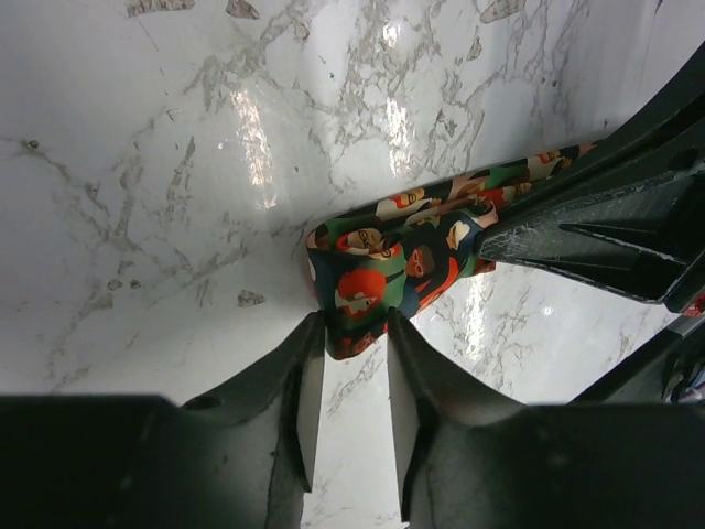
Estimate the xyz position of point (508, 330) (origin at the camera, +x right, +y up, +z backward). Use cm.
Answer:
(9.1, -3.9, -26.2)

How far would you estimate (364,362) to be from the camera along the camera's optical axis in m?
0.200

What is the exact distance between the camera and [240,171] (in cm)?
13.4

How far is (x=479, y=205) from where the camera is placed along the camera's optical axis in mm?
179

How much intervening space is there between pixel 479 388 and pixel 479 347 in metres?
0.176

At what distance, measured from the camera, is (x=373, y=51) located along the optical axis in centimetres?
14.3

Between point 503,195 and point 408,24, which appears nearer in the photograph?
point 408,24

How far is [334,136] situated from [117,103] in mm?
66

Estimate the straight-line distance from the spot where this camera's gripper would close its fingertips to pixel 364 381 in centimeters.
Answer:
6.8

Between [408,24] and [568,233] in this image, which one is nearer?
[408,24]

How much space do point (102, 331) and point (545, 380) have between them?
0.297 metres

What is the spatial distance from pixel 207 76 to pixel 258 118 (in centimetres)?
1.8

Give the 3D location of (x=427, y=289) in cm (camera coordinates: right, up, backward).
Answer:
(2.6, -0.9, -16.4)

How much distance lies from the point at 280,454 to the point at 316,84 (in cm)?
11.1

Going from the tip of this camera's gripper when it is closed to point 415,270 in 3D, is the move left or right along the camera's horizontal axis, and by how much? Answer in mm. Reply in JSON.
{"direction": "right", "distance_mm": 22}

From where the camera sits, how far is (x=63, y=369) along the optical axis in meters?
0.128

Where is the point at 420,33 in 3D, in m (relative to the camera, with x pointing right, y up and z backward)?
(0.021, 0.081, -0.150)

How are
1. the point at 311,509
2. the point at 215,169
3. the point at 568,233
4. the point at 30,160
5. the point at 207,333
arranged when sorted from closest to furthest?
1. the point at 30,160
2. the point at 215,169
3. the point at 207,333
4. the point at 568,233
5. the point at 311,509

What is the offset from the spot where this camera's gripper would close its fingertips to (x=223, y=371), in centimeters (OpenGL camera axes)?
(-4.9, -2.1, -1.0)

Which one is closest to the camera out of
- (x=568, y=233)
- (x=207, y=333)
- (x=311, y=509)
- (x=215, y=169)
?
(x=215, y=169)

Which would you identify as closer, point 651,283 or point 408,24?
point 408,24

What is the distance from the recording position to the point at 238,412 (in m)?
0.068

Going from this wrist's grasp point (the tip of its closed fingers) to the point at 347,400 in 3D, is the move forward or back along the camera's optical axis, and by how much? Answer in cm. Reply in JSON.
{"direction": "forward", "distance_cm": 5.6}

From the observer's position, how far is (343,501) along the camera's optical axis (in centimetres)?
23.7

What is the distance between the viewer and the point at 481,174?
0.620 ft

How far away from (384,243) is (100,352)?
0.098 meters

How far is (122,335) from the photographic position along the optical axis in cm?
13.4
